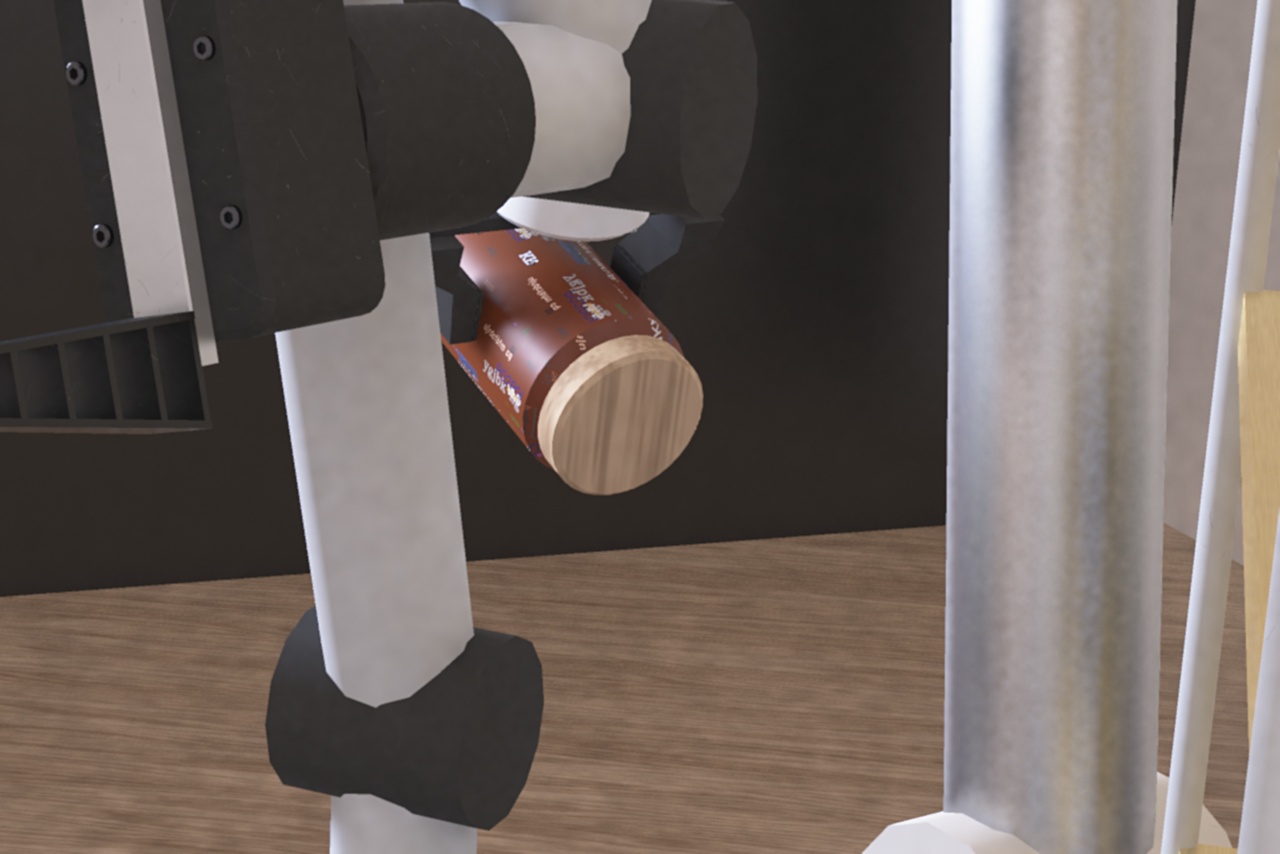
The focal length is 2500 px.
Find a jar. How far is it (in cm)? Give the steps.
Position in the image: (576, 362)
Edges: (494, 405), (632, 293)
Size in the image = sqrt((632 - 494)^2 + (405 - 293)^2) = 178 px
Physical size: about 6.5 cm
Distance from the camera = focal length * physical size / size in the image = 2500 * 6.5 / 178 = 91.3 cm
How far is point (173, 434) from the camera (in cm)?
393.8
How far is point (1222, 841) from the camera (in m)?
0.746
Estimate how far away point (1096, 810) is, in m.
0.715
